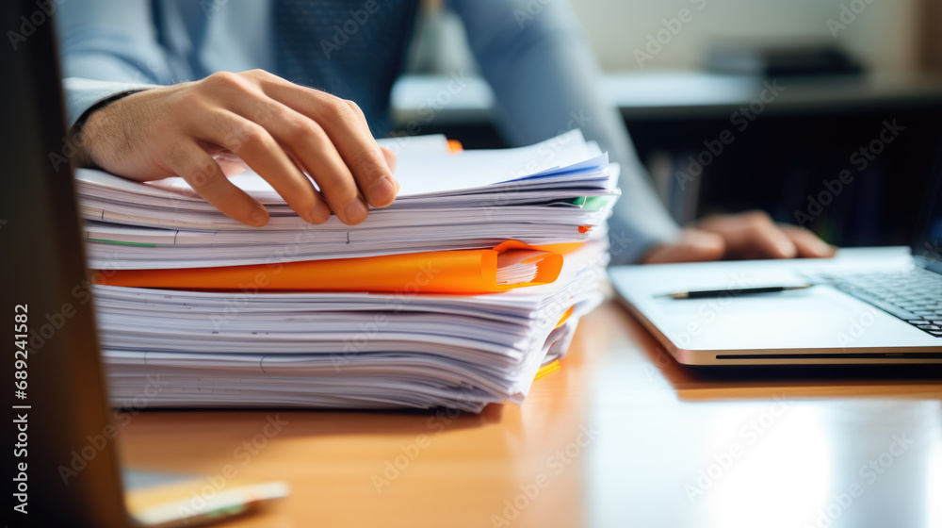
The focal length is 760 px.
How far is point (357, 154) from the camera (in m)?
0.403
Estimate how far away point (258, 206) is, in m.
0.401
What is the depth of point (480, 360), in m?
0.400
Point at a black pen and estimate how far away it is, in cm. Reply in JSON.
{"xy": [735, 291], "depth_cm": 55.5}
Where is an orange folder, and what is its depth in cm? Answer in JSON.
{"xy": [367, 274], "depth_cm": 40.3}
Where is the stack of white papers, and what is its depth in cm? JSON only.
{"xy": [408, 224], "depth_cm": 40.8}
